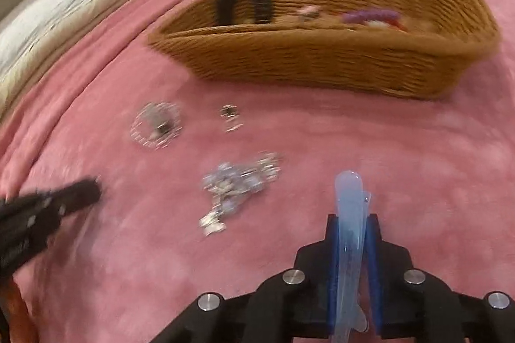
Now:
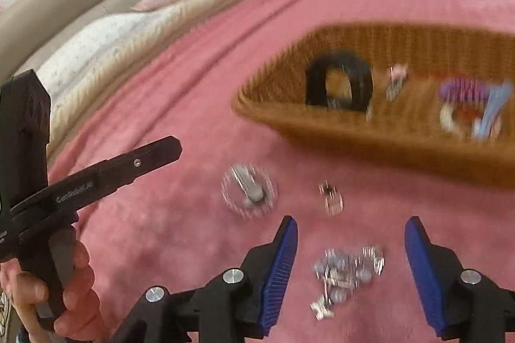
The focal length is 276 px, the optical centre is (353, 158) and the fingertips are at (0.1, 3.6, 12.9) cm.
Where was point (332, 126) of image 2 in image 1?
[230, 33]
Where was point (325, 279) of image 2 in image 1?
[215, 190]
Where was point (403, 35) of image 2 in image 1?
out of view
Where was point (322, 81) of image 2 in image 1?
[232, 14]
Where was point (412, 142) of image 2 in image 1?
[307, 35]
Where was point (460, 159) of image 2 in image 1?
[357, 48]
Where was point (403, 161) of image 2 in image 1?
[305, 76]
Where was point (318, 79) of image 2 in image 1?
[227, 11]
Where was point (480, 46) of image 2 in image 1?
out of view
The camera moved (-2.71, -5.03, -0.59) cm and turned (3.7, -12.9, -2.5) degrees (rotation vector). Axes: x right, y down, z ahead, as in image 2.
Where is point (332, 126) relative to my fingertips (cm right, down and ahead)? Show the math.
Match in image 1: (230, 33)
Lens distortion: too large to triangulate
Estimated depth ≈ 17.6 cm
Right of the camera = (x − centre x) × depth / focal length = (332 − 353) × 17.6 / 276 = -1.3 cm
Down from the camera = (y − centre y) × depth / focal length = (126 − 158) × 17.6 / 276 = -2.0 cm
Offset = (right, down, depth) − fingertips = (-1.3, -2.0, 17.6) − (0.1, 3.6, 12.9) = (-1.4, -5.6, 4.7) cm
Between the fingers? no
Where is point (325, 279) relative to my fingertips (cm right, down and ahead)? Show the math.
Match in image 1: (215, 190)
Lens distortion: too large to triangulate
Estimated depth ≈ 16.2 cm
Right of the camera ≈ -1.7 cm
Down from the camera ≈ 7.7 cm
Offset = (right, down, depth) − fingertips = (-1.7, 7.7, 16.2) − (0.1, 3.6, 12.9) = (-1.8, 4.1, 3.3) cm
Between the fingers? no
